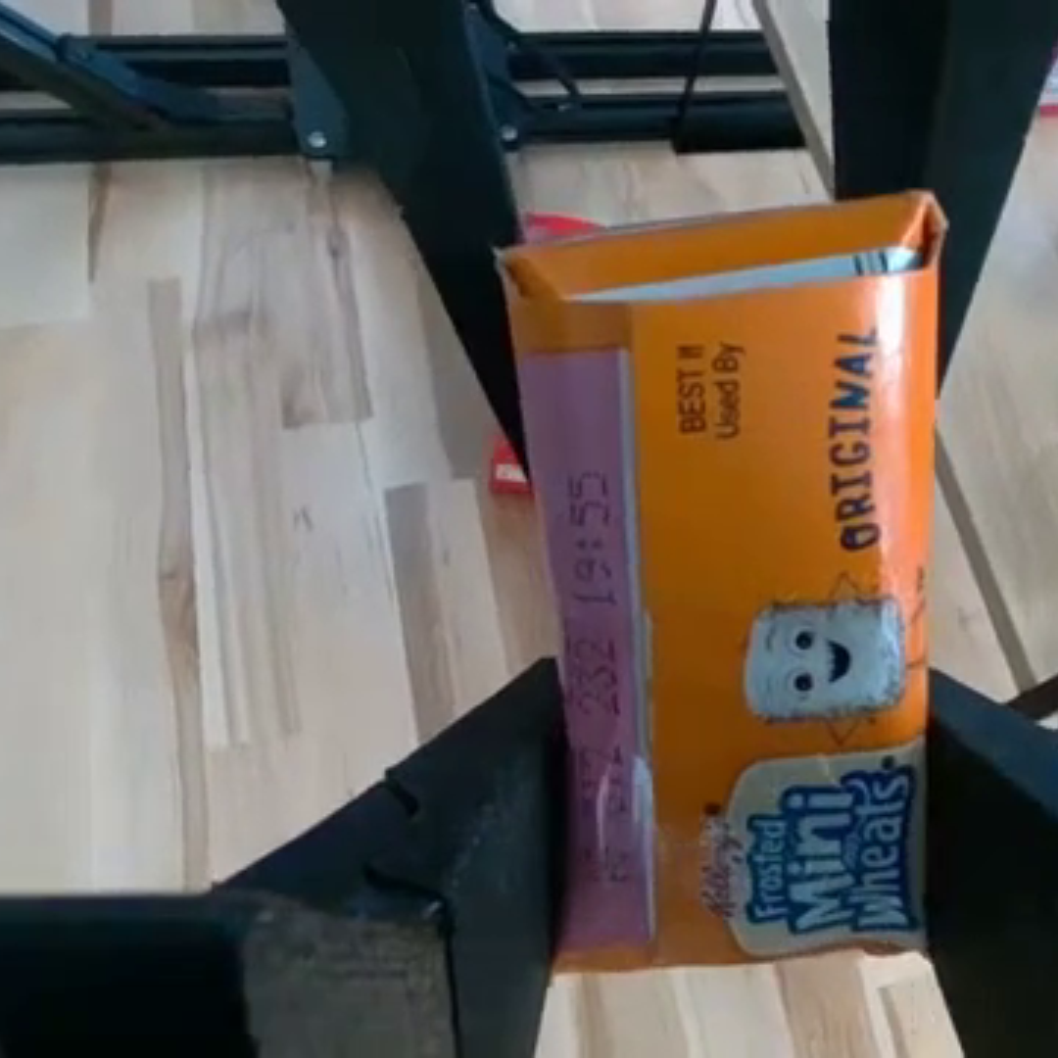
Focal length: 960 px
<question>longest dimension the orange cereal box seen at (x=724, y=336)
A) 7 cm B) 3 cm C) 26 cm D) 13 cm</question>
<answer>A</answer>
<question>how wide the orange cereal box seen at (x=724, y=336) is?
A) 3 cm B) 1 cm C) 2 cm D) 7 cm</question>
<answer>A</answer>
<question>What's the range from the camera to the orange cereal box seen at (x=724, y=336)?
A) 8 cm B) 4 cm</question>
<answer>A</answer>
